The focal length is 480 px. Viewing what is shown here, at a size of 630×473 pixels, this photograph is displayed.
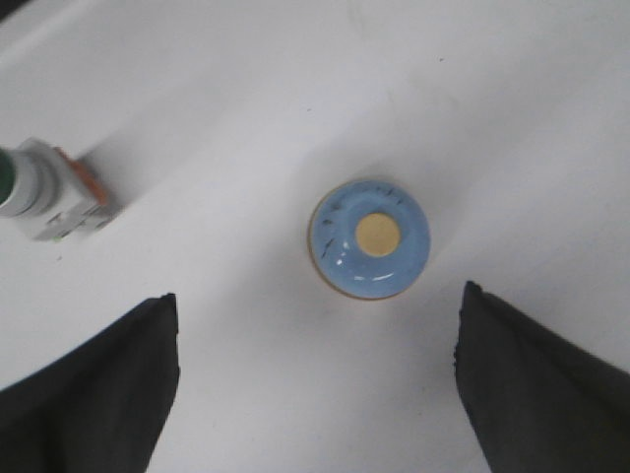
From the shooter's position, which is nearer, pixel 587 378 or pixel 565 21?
pixel 587 378

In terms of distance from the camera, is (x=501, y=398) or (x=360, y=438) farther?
(x=360, y=438)

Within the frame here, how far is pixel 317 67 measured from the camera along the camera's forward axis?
260 millimetres

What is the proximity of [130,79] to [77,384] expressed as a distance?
219 mm

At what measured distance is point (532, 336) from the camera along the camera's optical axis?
0.283 feet

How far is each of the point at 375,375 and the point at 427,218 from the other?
84 millimetres

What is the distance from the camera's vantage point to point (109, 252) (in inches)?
9.77

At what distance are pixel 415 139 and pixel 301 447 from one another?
166 millimetres

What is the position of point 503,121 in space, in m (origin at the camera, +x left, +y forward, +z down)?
(-0.099, 0.257, -0.049)

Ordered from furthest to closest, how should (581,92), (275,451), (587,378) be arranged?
(581,92) > (275,451) > (587,378)

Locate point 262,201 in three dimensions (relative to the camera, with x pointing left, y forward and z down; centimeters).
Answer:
(2.8, 25.2, -0.7)

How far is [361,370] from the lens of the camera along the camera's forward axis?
0.242 metres

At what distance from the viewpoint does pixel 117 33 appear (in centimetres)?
26.1

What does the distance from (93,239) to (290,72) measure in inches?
5.30

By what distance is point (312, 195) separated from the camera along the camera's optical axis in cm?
25.3

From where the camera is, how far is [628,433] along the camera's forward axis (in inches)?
2.43

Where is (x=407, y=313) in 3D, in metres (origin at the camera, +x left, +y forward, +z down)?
(-0.046, 0.245, 0.050)

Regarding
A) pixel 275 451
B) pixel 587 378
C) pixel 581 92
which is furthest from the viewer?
pixel 581 92

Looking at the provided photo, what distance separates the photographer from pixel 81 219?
0.212m

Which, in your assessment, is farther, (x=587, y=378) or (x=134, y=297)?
(x=134, y=297)

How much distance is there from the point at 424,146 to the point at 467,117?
2.7 centimetres

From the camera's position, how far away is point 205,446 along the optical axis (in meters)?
0.239

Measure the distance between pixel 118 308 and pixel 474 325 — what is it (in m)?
0.196
